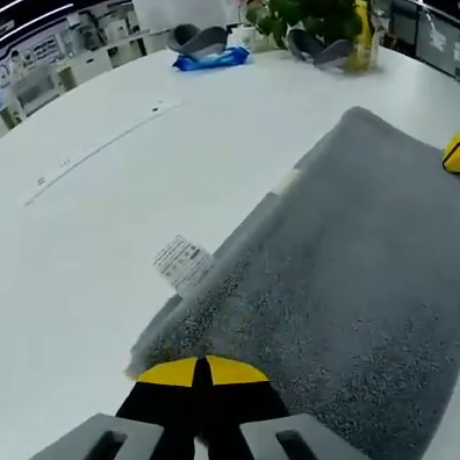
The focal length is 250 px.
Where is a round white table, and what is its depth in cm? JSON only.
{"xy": [45, 277], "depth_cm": 18.2}
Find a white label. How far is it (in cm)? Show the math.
Location: (182, 263)
Endpoints: (166, 280), (200, 246)
Size in pixels = √((200 - 166)² + (280 - 246)²) = 48 px
Real size ≈ 3.5 cm
Distance = focal length · real size / size in pixels = 250 · 3.5 / 48 = 18.2 cm
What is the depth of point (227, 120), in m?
0.285
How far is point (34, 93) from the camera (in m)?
1.525
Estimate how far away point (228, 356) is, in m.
0.115
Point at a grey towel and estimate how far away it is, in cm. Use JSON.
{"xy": [347, 265], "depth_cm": 13.2}
